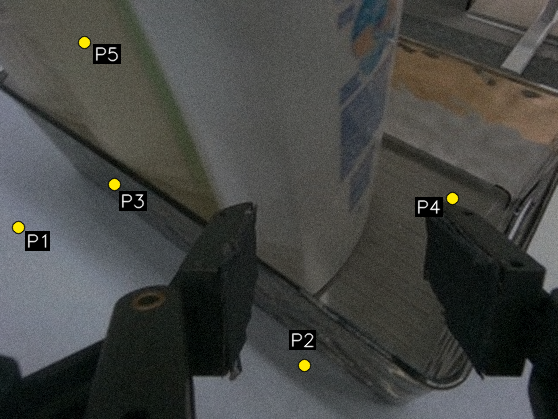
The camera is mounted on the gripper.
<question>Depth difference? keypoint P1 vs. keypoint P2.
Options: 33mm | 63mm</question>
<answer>63mm</answer>
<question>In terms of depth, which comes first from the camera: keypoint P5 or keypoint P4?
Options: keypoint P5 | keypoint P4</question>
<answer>keypoint P5</answer>
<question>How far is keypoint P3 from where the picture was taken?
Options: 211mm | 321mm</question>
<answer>211mm</answer>
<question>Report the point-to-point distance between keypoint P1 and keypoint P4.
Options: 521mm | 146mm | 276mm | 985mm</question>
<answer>276mm</answer>
